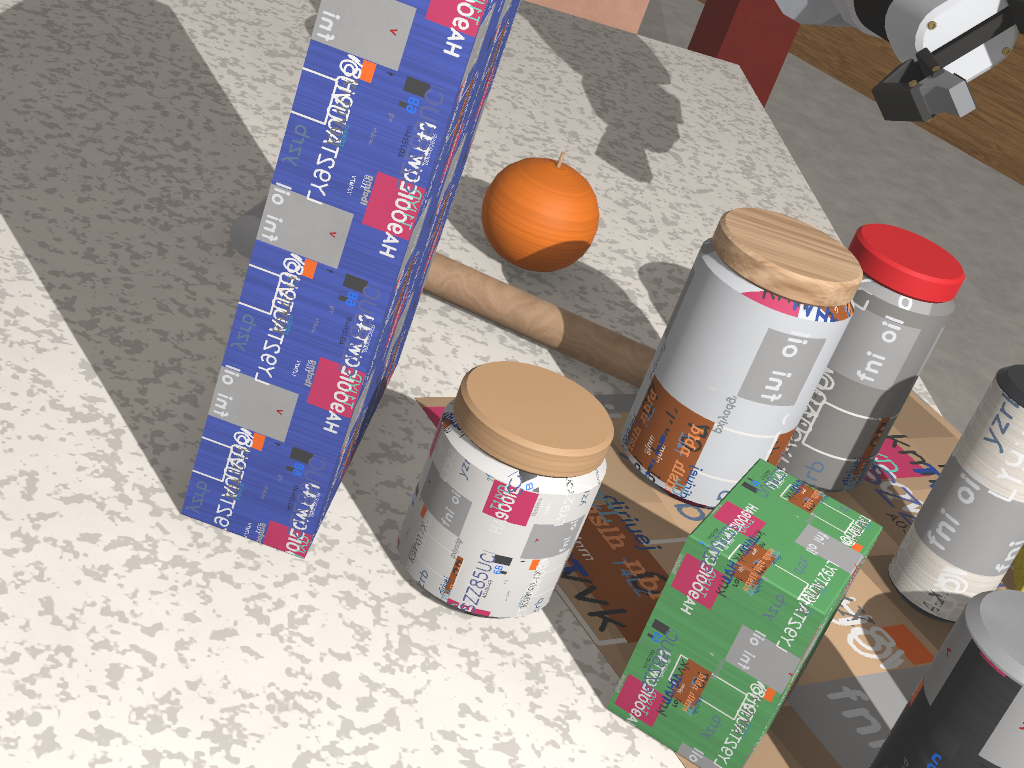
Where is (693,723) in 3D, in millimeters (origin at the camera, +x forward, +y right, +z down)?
(656, 76, 142)

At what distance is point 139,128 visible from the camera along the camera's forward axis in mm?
1014

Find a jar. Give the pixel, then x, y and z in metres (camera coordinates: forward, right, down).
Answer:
[874, 356], at (0.848, 0.195, -0.015)

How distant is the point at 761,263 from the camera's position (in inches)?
30.39

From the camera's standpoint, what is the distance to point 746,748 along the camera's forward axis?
64.8cm

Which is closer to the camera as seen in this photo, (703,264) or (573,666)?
(573,666)

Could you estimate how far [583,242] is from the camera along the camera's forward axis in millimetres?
998

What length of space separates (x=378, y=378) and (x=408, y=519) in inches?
3.04

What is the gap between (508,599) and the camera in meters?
0.690

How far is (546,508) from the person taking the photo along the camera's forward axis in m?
0.665

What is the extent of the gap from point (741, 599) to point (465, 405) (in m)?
0.141

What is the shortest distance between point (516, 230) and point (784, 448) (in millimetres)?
242

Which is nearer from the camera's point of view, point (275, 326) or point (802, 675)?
point (275, 326)

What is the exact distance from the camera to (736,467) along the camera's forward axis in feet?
2.695

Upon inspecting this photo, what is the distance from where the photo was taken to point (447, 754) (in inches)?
24.43

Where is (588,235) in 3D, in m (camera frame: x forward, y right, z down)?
(0.998, 0.049, -0.094)

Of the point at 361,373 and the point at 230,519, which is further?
the point at 230,519

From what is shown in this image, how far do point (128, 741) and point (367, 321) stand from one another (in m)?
0.186
